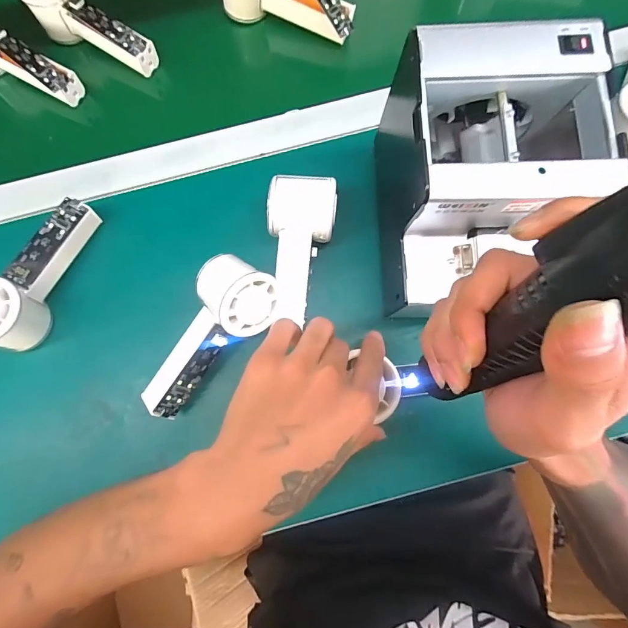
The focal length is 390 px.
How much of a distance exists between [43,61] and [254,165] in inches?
9.48

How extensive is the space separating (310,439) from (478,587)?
0.350 m

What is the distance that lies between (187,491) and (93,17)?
47.0cm

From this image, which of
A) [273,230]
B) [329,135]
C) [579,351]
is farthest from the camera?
[329,135]

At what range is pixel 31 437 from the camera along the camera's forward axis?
355 mm

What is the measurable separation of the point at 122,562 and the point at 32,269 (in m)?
0.254

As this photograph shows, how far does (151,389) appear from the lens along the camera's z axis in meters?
0.329

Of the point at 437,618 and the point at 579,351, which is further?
the point at 437,618

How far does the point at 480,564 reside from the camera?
45.1 centimetres

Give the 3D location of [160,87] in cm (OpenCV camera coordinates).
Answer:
(-18.0, -26.6, 43.3)

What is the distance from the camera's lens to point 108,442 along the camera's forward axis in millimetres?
356

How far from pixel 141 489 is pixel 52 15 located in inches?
19.08

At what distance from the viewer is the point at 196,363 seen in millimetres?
325

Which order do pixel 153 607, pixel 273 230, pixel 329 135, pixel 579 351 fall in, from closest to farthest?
pixel 579 351 → pixel 273 230 → pixel 329 135 → pixel 153 607

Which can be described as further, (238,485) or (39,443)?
(39,443)

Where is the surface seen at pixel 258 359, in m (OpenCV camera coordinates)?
(-0.036, 0.028, 0.246)

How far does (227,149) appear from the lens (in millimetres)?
392

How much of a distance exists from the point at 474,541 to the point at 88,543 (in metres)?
0.408

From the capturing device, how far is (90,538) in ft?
0.733

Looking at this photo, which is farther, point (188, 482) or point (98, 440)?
point (98, 440)

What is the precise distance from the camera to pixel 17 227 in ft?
1.321

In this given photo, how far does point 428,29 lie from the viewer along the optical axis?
250 millimetres

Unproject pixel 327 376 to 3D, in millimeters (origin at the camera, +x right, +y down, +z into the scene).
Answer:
(8, 37, 234)
